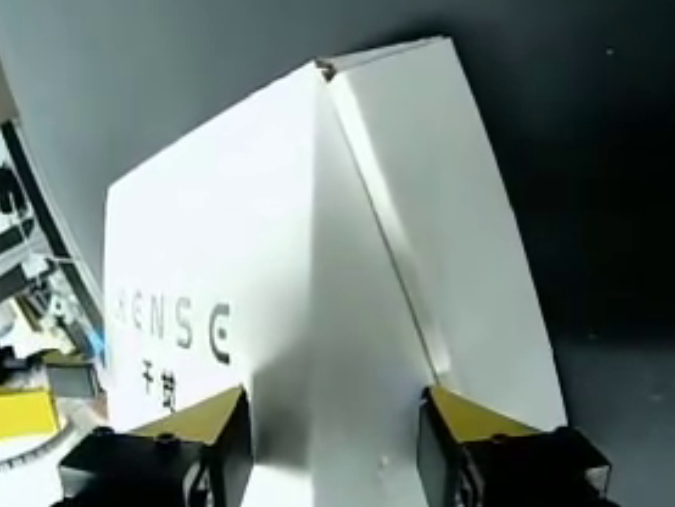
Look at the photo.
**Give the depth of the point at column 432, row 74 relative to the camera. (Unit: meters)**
Approx. 0.107 m

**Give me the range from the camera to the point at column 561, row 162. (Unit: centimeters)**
Approx. 10.9 cm

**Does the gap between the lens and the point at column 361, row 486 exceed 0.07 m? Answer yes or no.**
Yes

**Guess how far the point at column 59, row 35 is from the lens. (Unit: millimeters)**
Approx. 338 mm

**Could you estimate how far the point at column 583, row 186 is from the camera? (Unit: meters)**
Approx. 0.107 m

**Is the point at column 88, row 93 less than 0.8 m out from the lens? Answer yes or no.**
Yes

